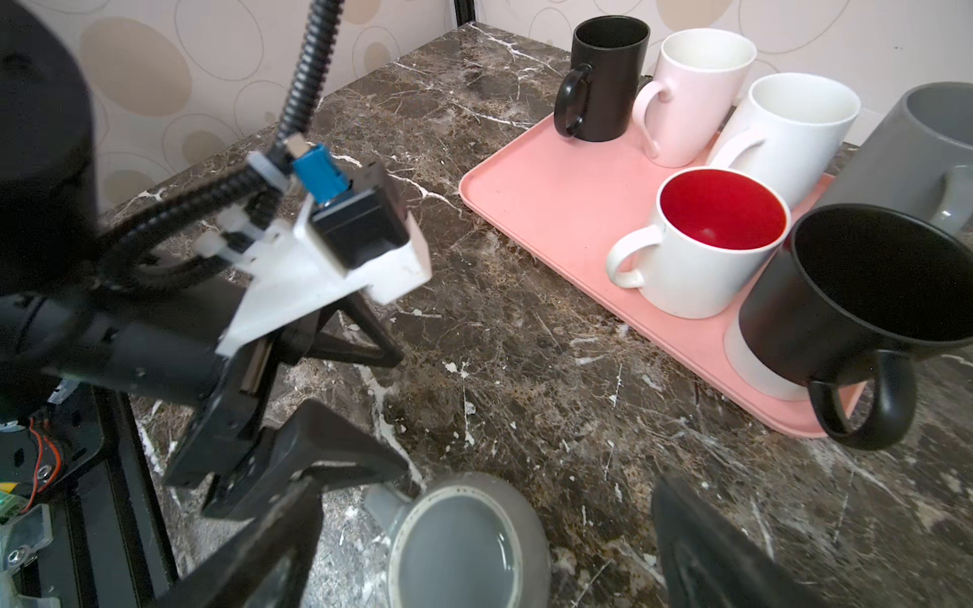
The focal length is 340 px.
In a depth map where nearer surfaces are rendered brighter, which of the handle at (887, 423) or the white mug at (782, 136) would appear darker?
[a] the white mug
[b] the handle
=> a
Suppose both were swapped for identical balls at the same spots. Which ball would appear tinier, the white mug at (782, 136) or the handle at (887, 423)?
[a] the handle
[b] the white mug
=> b
